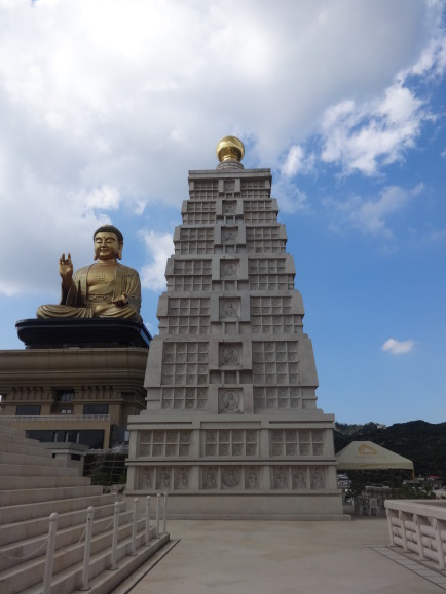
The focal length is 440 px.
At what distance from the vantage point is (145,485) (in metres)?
17.1

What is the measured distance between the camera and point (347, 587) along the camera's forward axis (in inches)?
240

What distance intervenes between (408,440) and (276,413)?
43707mm

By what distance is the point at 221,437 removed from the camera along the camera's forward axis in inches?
694

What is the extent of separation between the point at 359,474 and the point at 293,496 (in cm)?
2569

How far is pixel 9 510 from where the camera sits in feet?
18.4

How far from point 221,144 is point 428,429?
49.1 meters

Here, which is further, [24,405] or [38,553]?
[24,405]

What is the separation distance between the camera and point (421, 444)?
51.5 metres

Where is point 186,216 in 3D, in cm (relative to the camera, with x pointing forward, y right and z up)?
(2432, -203, 446)

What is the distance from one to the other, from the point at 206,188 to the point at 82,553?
72.1 ft

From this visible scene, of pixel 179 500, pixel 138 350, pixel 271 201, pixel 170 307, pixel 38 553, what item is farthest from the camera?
pixel 138 350

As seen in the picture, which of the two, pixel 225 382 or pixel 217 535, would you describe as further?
pixel 225 382

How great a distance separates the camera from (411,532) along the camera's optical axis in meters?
8.58

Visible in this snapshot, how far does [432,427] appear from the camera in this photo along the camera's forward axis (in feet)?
196

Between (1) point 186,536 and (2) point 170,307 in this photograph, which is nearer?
(1) point 186,536

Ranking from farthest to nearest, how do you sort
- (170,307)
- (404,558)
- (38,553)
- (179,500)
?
(170,307), (179,500), (404,558), (38,553)

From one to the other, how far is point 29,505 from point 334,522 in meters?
12.4

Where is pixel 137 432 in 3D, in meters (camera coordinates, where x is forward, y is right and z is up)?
(17.70, -3.47, -5.48)

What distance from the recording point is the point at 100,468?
2414cm

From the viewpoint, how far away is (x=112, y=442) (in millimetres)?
30793

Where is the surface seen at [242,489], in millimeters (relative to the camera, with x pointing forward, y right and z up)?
(16809, 729, -7408)

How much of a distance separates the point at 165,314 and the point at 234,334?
133 inches
